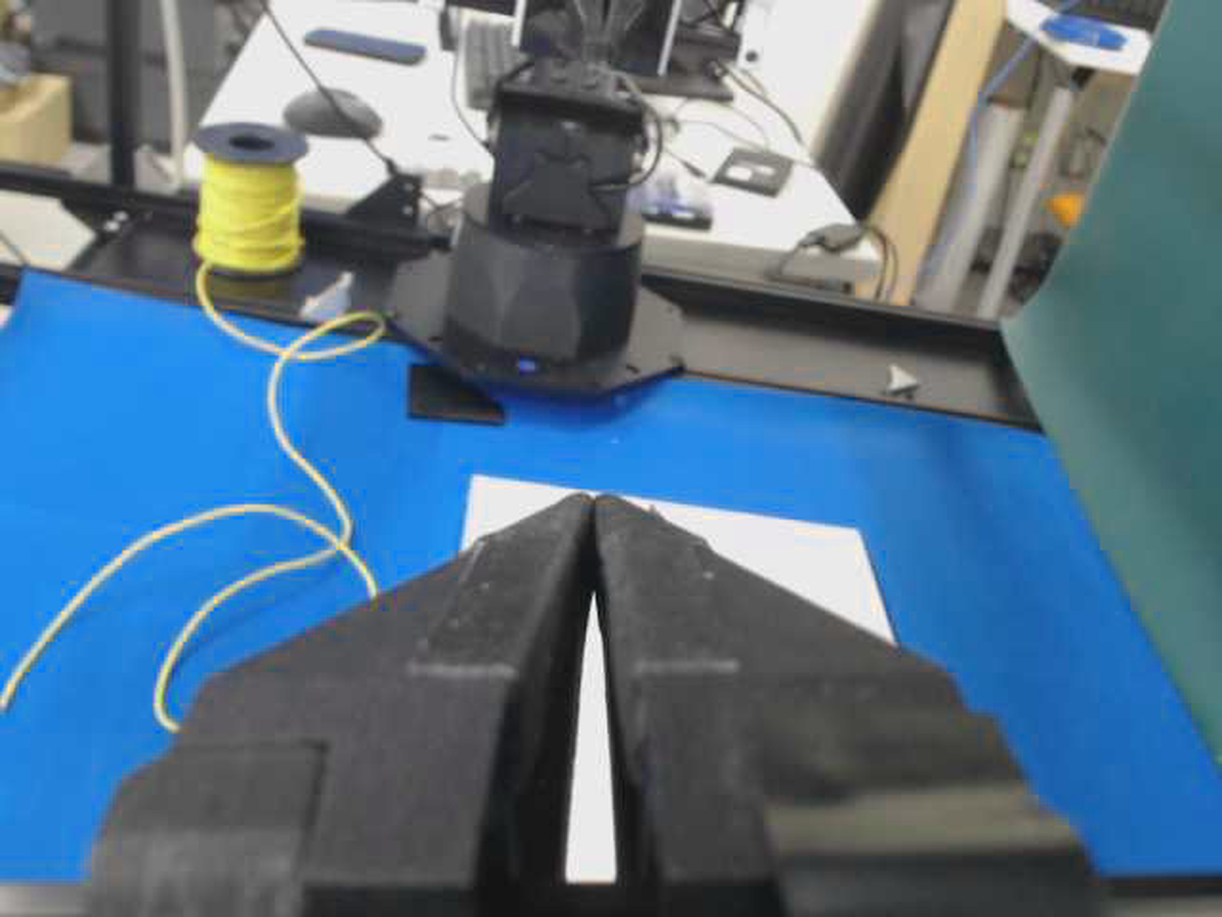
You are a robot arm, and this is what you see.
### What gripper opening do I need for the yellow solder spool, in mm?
61 millimeters.

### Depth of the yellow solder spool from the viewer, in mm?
765 millimeters.

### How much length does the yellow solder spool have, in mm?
100 millimeters.

